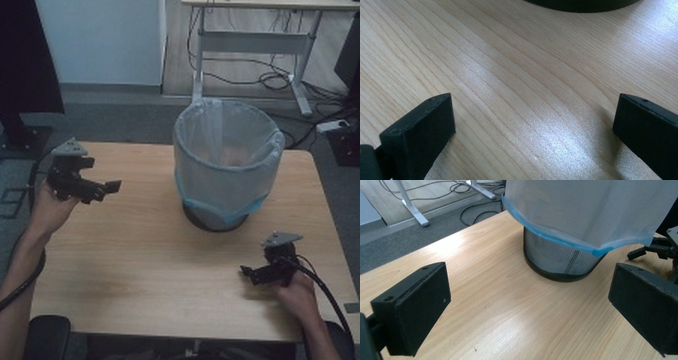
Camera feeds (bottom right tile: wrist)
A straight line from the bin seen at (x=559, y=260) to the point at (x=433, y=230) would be 55.3 inches long.
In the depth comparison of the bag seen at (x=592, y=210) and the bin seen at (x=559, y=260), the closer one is the bag.
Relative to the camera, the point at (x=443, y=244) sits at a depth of 16.8 inches.
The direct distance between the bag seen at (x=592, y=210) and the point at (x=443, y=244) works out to 14.4 inches.
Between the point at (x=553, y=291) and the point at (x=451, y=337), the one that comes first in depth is the point at (x=451, y=337).
